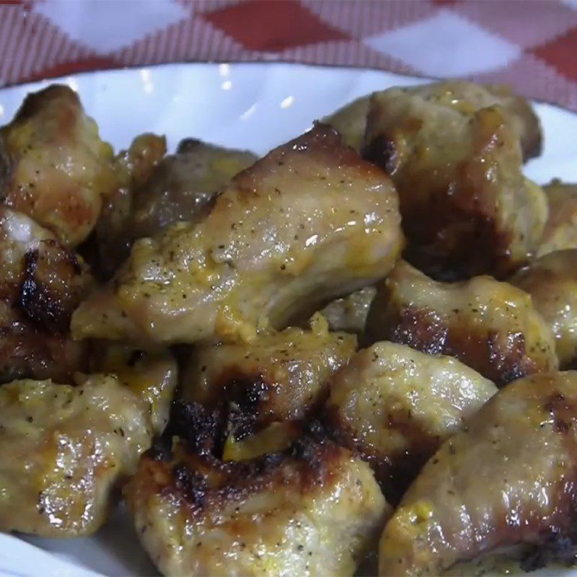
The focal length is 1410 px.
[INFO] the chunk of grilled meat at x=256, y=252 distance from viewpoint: 0.24 metres
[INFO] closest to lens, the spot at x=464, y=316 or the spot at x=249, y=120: The spot at x=464, y=316
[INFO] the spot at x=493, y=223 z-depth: 0.26 metres
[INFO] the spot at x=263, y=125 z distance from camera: 0.33 metres
